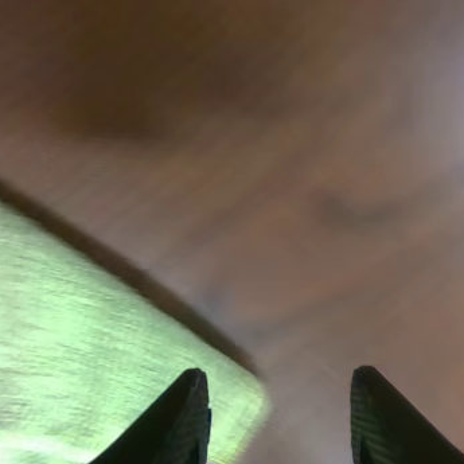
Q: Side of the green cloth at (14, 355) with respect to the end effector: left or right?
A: left
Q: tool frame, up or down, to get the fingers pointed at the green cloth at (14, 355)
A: down
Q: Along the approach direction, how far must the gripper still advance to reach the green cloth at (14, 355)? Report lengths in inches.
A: 2.2
